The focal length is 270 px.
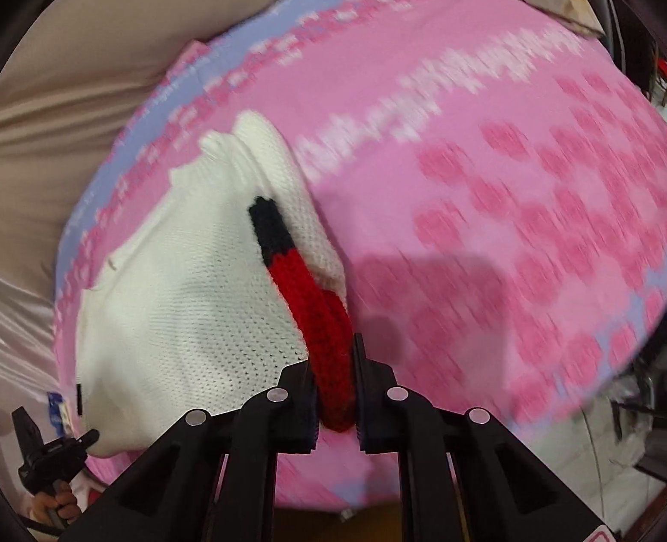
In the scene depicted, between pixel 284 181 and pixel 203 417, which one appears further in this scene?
pixel 284 181

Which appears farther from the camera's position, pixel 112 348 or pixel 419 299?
pixel 112 348

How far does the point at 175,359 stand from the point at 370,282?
0.152 m

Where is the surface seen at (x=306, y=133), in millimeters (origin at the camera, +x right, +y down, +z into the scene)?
(-26, -130, 229)

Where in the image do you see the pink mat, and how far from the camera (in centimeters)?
[486,204], 16.0 centimeters

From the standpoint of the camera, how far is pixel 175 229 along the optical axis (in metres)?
0.195

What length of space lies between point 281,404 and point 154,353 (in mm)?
168

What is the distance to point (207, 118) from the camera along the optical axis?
308mm

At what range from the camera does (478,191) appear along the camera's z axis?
164mm

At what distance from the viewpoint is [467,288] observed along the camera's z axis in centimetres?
15.4

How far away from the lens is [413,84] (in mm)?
203

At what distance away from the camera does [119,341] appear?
0.194 metres

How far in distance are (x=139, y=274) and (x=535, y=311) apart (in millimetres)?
314

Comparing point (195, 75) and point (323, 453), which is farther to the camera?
point (195, 75)

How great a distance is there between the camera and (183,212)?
0.648ft

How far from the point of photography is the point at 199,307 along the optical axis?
0.541 feet

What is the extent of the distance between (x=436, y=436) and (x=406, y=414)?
0.012m

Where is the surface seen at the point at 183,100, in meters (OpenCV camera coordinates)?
(-0.277, -0.317, 0.362)
